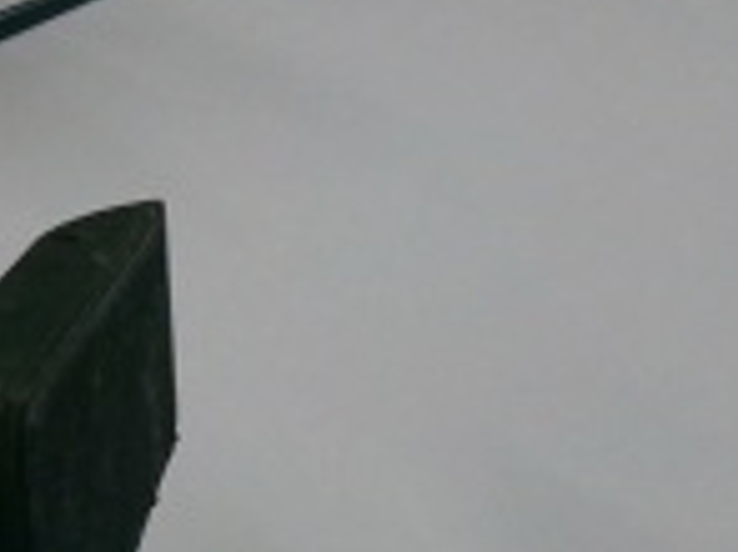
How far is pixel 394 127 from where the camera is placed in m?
0.32

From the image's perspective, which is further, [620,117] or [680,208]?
[620,117]

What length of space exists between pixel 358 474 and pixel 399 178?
0.10m

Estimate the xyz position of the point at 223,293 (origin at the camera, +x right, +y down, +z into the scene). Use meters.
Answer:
(-0.034, 0.004, 0.262)

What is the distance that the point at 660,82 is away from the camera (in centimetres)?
33.4

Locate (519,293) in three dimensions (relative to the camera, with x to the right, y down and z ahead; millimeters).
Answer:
(36, 4, 261)

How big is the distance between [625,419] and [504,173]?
92mm

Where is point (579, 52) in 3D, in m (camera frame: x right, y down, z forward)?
(0.069, -0.073, 0.349)

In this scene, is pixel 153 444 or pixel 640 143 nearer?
pixel 153 444

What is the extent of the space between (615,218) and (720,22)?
122mm

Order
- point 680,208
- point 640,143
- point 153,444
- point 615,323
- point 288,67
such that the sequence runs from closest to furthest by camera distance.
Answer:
1. point 153,444
2. point 615,323
3. point 680,208
4. point 640,143
5. point 288,67

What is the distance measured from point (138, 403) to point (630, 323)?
182 millimetres

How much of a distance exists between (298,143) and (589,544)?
14.9 cm

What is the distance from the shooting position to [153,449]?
9.2 centimetres

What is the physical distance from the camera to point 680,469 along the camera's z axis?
8.66 inches

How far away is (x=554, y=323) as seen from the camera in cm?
25.2

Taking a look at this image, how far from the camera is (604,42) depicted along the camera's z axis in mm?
355

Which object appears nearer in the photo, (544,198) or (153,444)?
(153,444)

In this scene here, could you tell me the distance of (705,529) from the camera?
0.21 meters

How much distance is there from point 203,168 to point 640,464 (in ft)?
0.48

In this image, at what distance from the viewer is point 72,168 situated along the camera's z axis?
0.991 ft

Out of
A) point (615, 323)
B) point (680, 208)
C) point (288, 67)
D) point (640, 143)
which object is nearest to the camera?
point (615, 323)

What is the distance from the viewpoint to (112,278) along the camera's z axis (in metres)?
0.08
